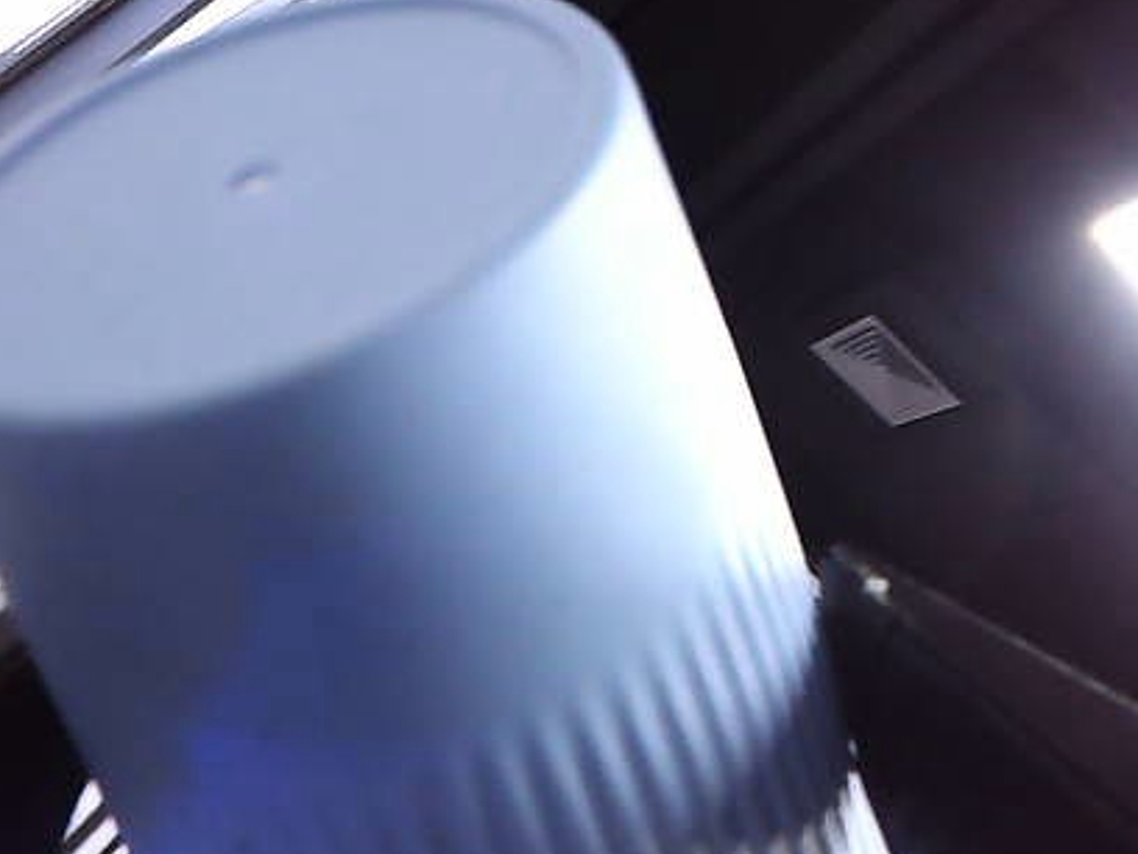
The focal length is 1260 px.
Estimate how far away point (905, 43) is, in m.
3.263
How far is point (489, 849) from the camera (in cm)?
9.1
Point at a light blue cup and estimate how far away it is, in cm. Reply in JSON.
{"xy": [319, 366], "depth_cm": 8.0}
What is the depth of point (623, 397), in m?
0.089
